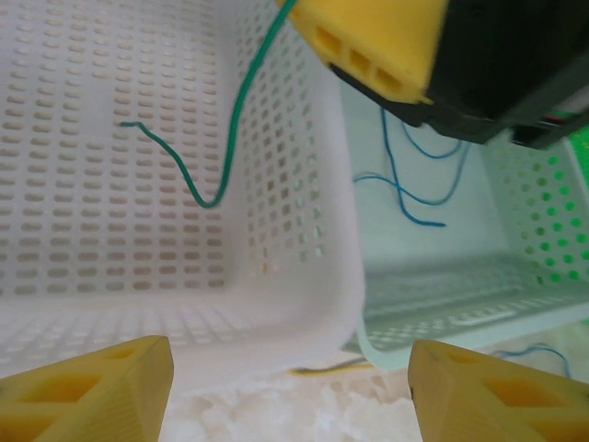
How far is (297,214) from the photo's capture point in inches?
7.92

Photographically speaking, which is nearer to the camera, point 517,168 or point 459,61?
point 459,61

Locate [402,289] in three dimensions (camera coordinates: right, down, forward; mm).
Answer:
(97, 56, 308)

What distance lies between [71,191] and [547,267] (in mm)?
401

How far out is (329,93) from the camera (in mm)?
203

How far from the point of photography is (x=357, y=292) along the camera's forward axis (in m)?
0.17

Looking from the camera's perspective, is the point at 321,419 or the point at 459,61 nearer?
the point at 459,61

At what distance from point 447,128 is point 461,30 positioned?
2.7 centimetres

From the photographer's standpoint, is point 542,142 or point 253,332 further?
point 253,332

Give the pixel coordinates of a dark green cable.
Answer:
(231, 138)

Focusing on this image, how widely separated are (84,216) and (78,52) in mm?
126

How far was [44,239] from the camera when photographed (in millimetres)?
221

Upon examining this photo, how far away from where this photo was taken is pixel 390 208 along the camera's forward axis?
329 mm

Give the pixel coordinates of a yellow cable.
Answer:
(336, 370)

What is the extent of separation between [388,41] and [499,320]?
21.3 centimetres

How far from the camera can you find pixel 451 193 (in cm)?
36.0

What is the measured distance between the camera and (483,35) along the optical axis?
0.334ft

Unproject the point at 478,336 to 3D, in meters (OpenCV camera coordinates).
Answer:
(0.117, 0.070, 0.222)

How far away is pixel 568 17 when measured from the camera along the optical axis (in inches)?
2.85
